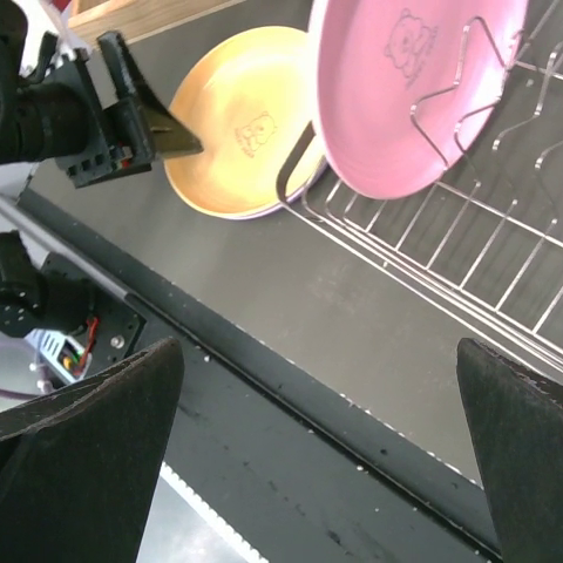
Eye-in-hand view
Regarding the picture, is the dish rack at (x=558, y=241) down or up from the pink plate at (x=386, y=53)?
down
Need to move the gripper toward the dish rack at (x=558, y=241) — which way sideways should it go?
right
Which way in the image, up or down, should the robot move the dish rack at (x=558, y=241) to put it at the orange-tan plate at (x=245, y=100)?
up
